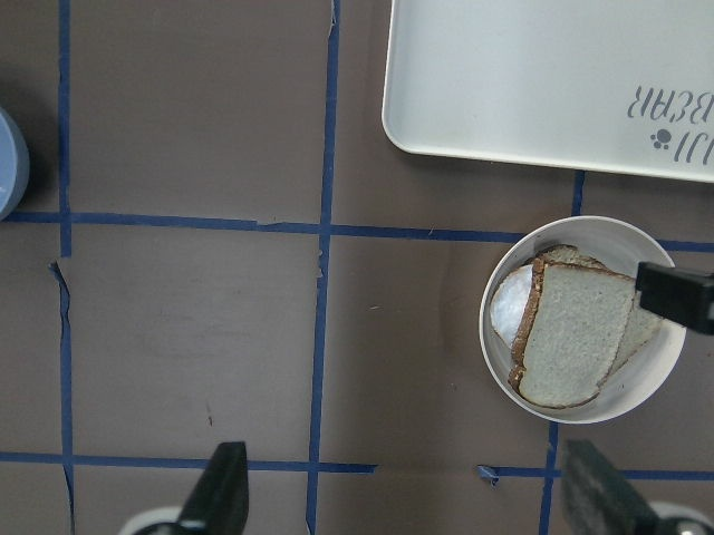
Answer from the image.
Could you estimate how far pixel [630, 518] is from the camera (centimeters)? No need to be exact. Somewhere near 11 cm.
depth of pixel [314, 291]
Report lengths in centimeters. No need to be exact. About 50 cm.
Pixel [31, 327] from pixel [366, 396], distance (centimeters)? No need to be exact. Best guess: 33 cm.
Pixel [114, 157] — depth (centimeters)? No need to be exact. 47 cm from the camera.
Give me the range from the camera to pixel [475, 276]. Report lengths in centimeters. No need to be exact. Approximately 50 cm.
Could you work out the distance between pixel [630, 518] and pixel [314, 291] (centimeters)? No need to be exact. Estimated: 40 cm.
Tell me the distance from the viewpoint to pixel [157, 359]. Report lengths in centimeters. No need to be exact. 50 cm or so.
